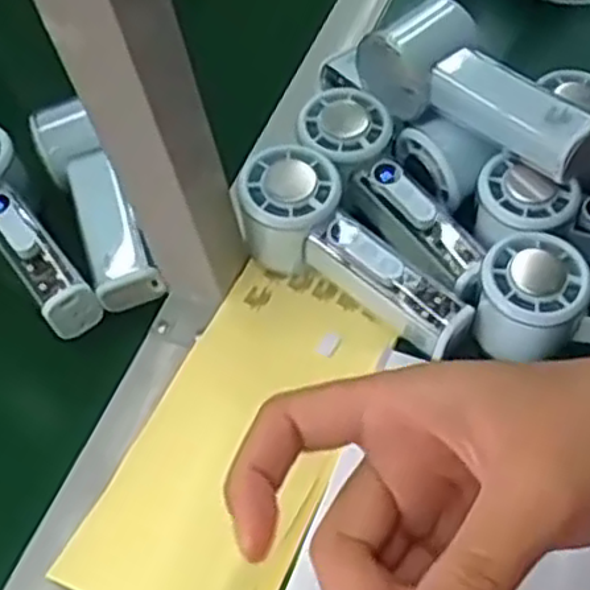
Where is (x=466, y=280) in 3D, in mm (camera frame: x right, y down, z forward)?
(96, -8, 459)

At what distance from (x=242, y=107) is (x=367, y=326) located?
637 mm

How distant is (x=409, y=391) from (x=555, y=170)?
0.26 m

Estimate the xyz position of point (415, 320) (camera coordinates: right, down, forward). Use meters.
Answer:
(0.066, 0.014, 0.455)

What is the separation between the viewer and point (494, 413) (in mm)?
220

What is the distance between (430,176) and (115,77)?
0.676ft

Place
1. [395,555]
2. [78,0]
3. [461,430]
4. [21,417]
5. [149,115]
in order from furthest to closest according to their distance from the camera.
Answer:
[21,417], [149,115], [78,0], [395,555], [461,430]

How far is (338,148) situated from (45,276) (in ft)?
0.61

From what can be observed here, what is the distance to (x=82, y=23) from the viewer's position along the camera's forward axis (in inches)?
13.88

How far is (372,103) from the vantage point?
51.1 cm

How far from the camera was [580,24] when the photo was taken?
2.179 ft

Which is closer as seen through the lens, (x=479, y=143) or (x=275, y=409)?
(x=275, y=409)

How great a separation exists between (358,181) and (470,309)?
0.366 ft

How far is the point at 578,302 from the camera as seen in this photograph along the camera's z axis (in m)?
0.42

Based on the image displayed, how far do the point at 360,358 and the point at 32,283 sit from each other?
19.6 centimetres

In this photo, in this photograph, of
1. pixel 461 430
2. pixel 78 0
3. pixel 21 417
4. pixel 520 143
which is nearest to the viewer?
pixel 461 430

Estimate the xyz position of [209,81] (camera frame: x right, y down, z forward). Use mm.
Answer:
(-103, -261, 1038)

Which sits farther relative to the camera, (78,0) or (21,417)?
(21,417)

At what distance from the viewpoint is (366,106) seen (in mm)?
511

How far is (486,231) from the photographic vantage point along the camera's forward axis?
0.47 m

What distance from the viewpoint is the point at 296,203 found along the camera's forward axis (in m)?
0.47

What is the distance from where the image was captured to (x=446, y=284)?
18.00 inches

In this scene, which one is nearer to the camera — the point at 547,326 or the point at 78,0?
the point at 78,0
